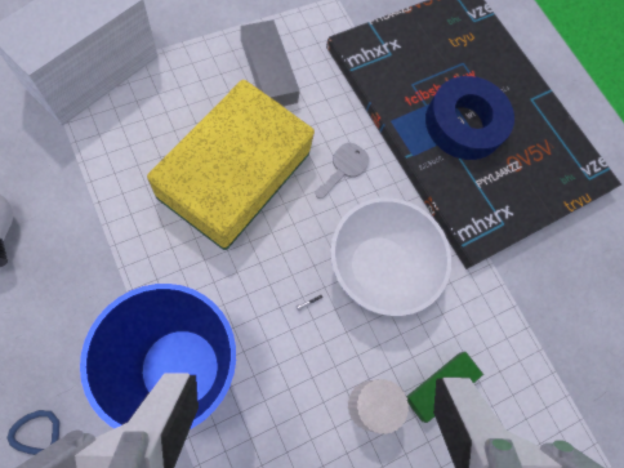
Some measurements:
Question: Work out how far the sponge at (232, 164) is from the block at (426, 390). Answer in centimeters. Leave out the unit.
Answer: 20.9

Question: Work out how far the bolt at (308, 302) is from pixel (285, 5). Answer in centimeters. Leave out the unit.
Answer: 27.6

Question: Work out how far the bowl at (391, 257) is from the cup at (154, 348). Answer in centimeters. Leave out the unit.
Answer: 18.6

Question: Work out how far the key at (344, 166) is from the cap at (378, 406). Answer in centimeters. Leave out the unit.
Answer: 18.7

